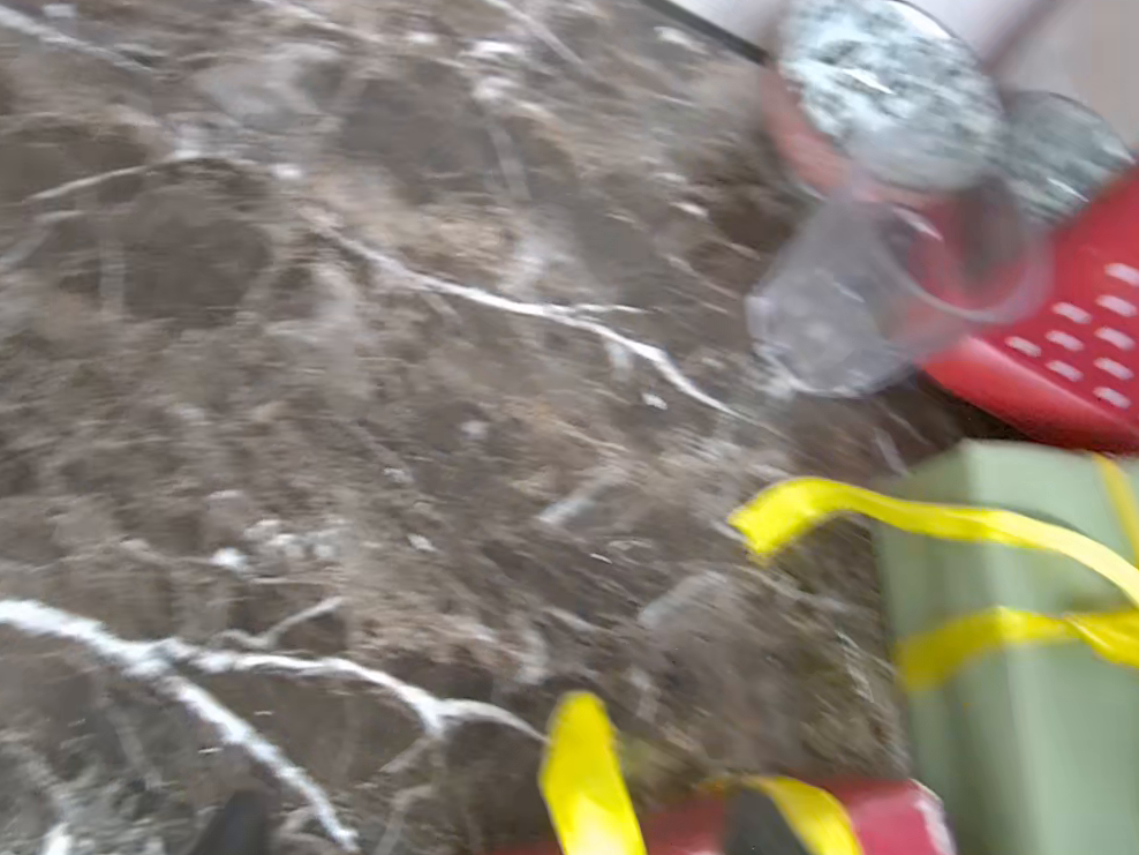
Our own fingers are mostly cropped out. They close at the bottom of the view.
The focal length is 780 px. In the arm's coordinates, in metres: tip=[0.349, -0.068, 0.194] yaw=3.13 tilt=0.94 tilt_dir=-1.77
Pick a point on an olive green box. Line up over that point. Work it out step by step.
Olive green box: at (1011, 787)
Where the gripper would land: (355, 810)
Error right in the image ≈ 0.208 m
Error up in the image ≈ 0.004 m
Image right, in the arm's axes = (cos(yaw), sin(yaw)) = (cos(3.13), sin(3.13)) = (-1.000, 0.012)
Image up, in the arm's axes = (-sin(yaw), cos(yaw)) = (-0.012, -1.000)
Move = error right × image right + error up × image up = 0.208 × (-1.000, 0.012) + 0.004 × (-0.012, -1.000) = (-0.208, -0.002) m
Target = tip + move = (0.349, -0.068) + (-0.208, -0.002) = (0.141, -0.070) m
Distance to move = √((-0.208)² + (-0.002)²) = 0.208 m
Lined up to begin with (within 0.02 m)? 0.208 ≥ 0.02, so no
